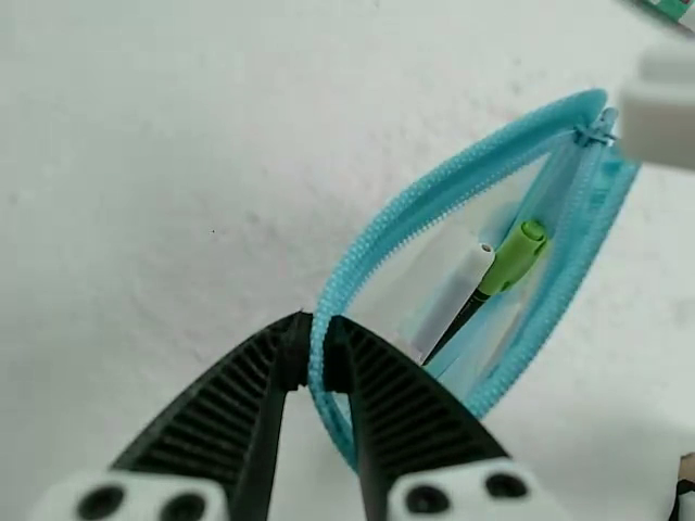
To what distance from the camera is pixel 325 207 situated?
31.8cm

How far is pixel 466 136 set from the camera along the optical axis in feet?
1.046

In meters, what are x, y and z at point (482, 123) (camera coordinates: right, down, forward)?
(0.088, -0.088, 0.319)

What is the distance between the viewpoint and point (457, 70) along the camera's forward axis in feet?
1.070

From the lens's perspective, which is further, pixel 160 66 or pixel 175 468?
pixel 160 66

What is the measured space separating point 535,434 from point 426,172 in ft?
0.566

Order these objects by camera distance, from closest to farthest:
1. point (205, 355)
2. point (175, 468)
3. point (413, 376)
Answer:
point (175, 468)
point (413, 376)
point (205, 355)

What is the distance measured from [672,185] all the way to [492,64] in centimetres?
13.6

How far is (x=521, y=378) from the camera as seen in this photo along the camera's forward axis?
0.971ft

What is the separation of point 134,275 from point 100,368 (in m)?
0.062

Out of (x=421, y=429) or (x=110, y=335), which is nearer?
(x=421, y=429)

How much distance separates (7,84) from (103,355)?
0.206 metres

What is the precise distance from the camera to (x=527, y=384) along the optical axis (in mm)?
295

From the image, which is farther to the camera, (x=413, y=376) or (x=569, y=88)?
(x=569, y=88)

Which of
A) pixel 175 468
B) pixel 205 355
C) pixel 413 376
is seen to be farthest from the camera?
pixel 205 355

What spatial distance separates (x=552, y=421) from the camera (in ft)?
0.952

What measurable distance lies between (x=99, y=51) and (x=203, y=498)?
360mm

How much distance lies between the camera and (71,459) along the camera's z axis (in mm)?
305

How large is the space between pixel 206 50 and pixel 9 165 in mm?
156

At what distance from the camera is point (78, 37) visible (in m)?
0.347

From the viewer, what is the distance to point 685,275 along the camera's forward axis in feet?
0.976

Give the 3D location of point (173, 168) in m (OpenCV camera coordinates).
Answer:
(-0.117, -0.060, 0.329)

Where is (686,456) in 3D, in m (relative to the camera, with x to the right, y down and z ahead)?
(0.196, 0.114, 0.282)
